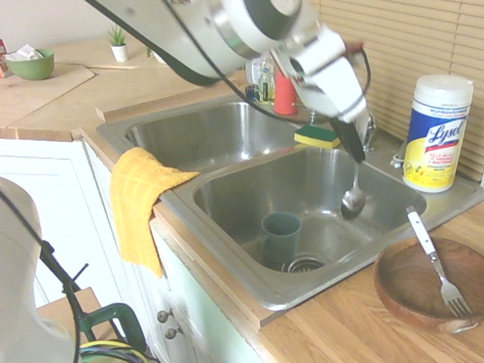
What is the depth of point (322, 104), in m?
0.646
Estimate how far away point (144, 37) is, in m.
0.502
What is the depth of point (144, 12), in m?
0.475
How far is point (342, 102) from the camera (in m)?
0.577
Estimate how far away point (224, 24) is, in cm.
50.1
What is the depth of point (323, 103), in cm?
63.7
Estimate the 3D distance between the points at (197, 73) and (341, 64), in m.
0.184
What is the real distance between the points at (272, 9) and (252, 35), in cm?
3.6
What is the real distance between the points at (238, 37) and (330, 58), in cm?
12.4
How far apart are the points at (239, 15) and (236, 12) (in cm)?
0.3
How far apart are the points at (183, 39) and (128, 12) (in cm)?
7.3
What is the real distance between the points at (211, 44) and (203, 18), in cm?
2.8
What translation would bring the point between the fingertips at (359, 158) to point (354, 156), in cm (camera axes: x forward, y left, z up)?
-1.4, 1.1, -0.1
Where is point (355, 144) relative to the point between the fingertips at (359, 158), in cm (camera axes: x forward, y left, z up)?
-2.5, 1.0, 1.7
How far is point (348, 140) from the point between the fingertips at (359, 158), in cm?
4.6
